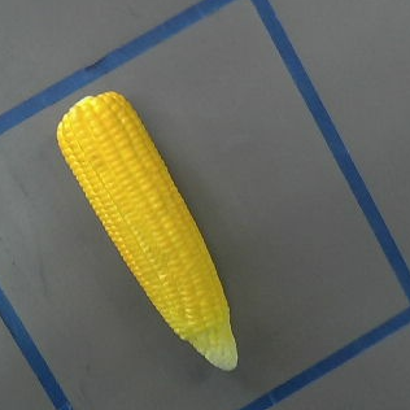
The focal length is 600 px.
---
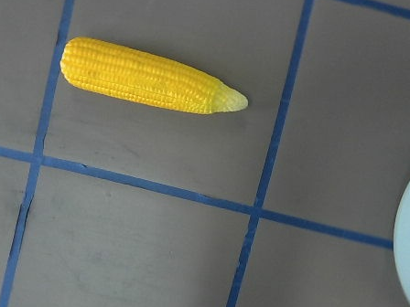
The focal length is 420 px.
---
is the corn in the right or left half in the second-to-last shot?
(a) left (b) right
(a) left
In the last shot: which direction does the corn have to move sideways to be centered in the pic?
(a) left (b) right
(b) right
